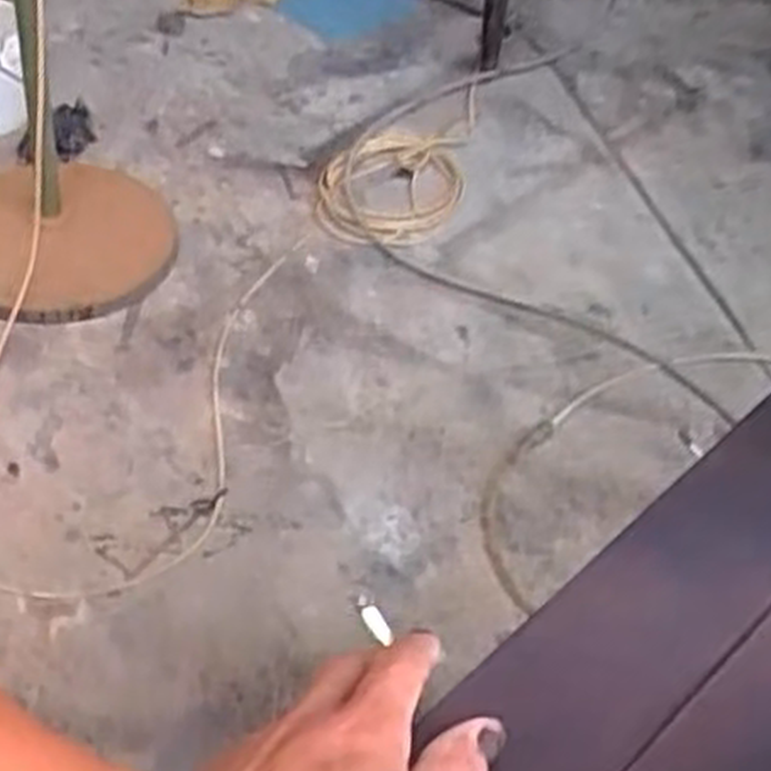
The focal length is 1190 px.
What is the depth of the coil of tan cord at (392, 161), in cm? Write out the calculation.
Endpoints: (315, 186), (463, 186)
Actual size ≈ 23.2 cm
Size in pixels = 463 - 315 = 148 px
Distance from the camera = focal length × actual size / size in pixels = 1190 × 23.2 / 148 = 186.5 cm
